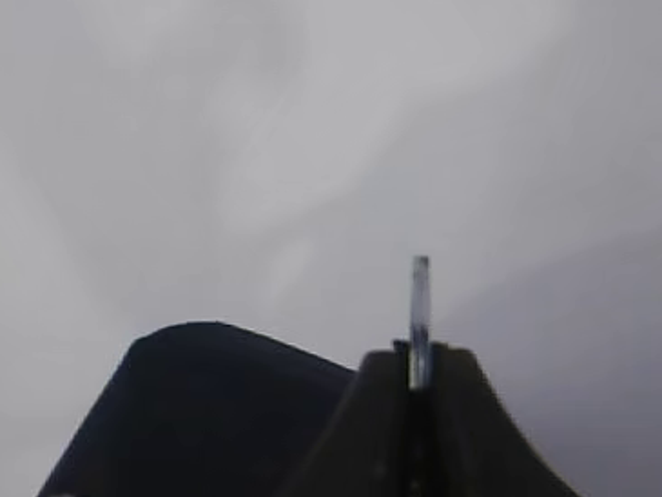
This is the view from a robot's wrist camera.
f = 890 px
The spot at (x=327, y=470) sits 88 millimeters from the camera.
Straight-line distance, the spot at (x=387, y=483) to the spot at (x=327, y=470): 6 millimeters.
distance from the spot at (x=653, y=392) to the spot at (x=550, y=102) is roughly 144 millimeters
From the camera's viewpoint, the closer of the spot at (x=387, y=483) and the spot at (x=550, y=102) is the spot at (x=387, y=483).
From the lens, the spot at (x=521, y=396) is about 348 millimeters away.
